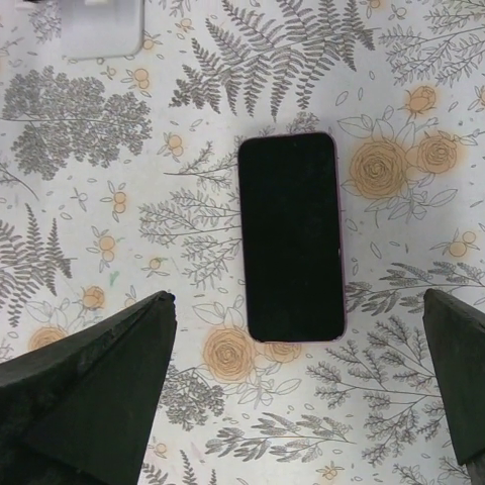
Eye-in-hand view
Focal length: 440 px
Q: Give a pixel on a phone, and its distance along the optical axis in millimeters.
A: (290,237), 307mm
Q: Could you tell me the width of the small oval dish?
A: I don't see the small oval dish anywhere in the frame.
